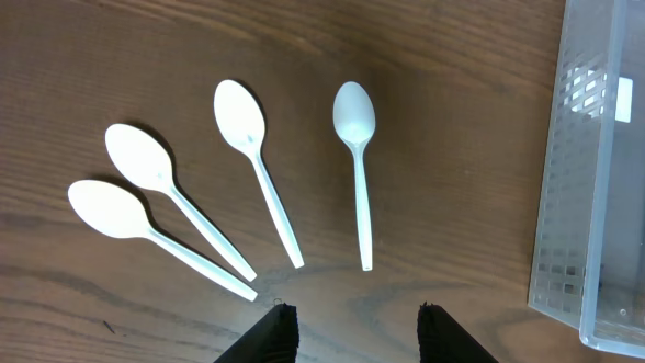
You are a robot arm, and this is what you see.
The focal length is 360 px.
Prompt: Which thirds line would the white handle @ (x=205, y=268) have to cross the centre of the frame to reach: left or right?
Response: right

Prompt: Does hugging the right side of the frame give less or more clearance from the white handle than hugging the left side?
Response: more

